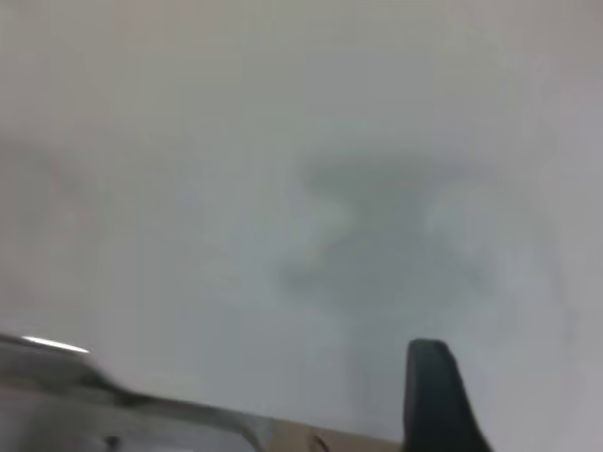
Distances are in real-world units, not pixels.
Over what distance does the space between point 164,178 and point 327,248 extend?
0.132 m

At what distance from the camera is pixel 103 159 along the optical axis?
1.458ft

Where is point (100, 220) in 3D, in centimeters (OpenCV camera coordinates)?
(-14.8, -0.4, 44.9)

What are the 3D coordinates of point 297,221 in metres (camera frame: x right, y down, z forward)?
(-0.003, -0.004, 0.456)

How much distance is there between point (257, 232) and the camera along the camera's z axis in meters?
0.455

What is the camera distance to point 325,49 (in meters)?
0.443

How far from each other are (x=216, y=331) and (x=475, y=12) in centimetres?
30.3

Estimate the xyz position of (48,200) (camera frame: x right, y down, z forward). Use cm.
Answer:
(-18.4, -1.9, 44.6)

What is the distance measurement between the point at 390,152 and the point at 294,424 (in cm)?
22.1

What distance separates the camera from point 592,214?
18.31 inches

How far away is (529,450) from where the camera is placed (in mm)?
476

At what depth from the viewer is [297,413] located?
0.468 metres

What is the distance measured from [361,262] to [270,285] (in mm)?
72

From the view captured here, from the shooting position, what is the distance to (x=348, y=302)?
46.3 centimetres

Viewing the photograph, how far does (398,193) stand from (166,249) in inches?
7.06

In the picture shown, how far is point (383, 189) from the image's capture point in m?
0.456

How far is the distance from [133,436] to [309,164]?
245 millimetres

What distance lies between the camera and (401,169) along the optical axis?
1.494 ft
